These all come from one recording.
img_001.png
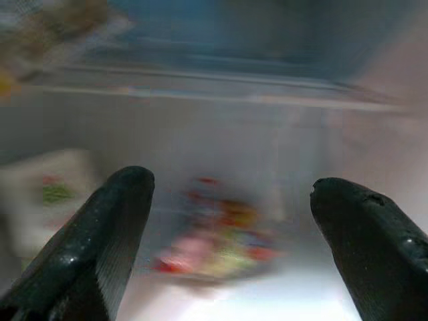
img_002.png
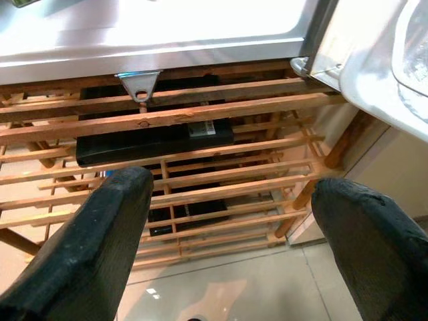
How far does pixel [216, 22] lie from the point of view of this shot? 27.6 centimetres
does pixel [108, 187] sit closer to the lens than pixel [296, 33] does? Yes
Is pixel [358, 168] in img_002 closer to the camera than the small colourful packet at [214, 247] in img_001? No
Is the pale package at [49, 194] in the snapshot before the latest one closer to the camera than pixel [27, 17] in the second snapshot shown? Yes
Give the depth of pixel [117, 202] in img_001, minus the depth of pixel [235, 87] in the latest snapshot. -21.3 centimetres
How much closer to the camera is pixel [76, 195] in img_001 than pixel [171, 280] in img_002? 54.3 centimetres
